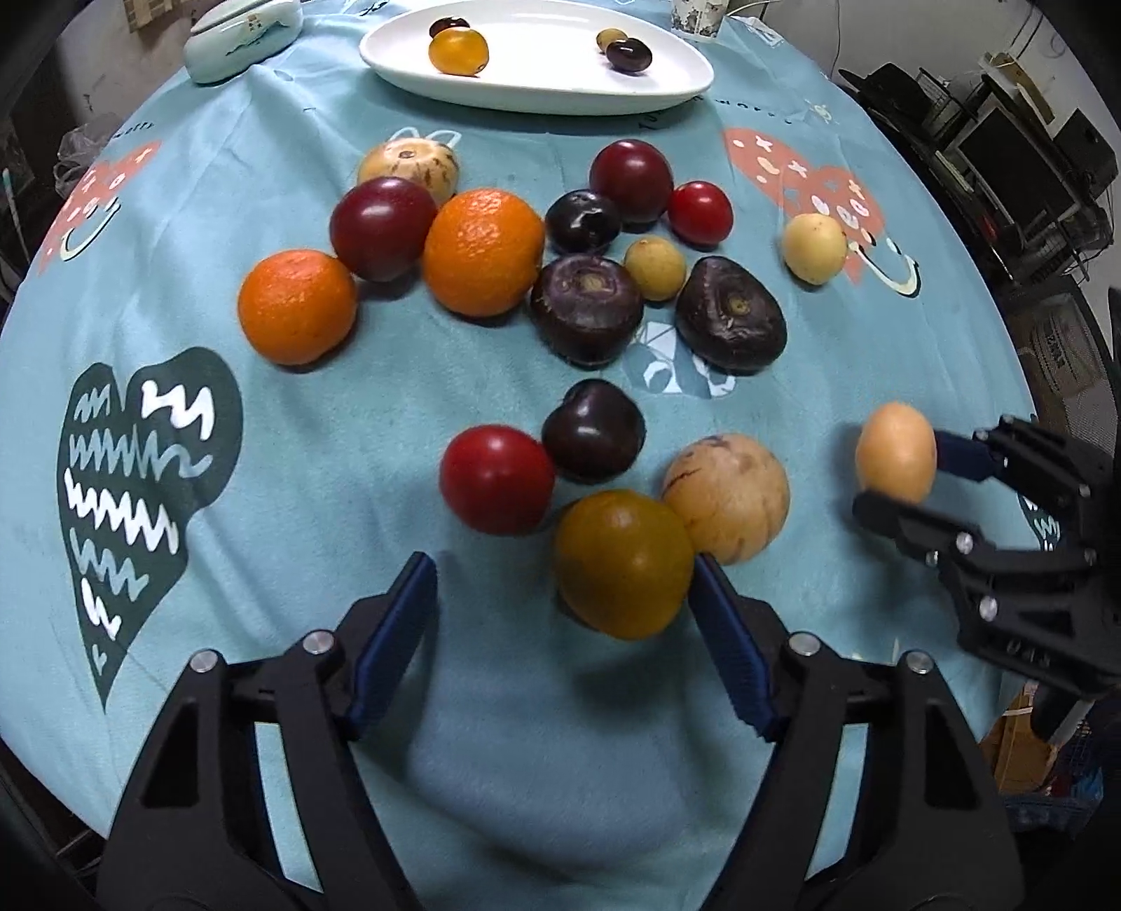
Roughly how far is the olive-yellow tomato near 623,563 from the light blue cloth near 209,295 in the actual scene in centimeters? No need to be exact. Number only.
20
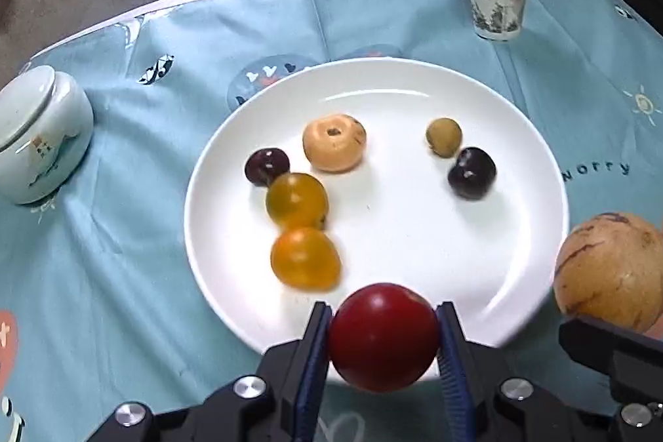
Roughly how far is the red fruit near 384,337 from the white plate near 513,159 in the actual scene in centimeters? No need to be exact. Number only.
22
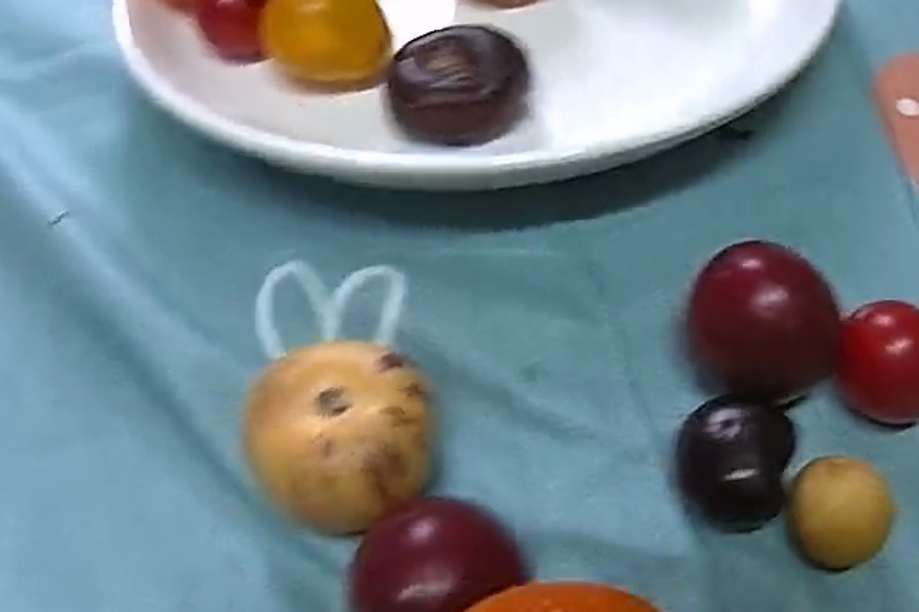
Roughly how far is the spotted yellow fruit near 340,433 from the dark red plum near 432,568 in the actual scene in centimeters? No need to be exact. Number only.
4
